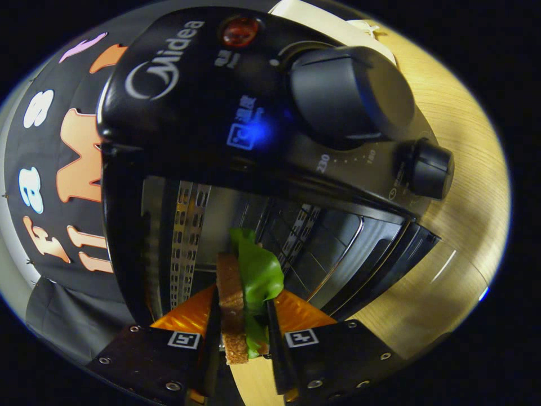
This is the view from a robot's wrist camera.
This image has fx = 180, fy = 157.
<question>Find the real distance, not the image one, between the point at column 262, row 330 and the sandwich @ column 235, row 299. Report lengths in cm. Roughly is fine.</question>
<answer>About 3 centimeters.</answer>
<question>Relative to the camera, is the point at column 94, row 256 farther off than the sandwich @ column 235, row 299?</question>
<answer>yep</answer>
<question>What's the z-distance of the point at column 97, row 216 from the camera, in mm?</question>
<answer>Roughly 423 millimeters from the viewpoint.</answer>
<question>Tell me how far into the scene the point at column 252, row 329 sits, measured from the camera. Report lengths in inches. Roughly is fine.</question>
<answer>About 4 inches from the camera.</answer>
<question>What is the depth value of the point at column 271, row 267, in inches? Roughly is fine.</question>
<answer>It's about 4 inches away.</answer>
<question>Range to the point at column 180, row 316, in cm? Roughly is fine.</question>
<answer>It's about 8 centimeters away.</answer>
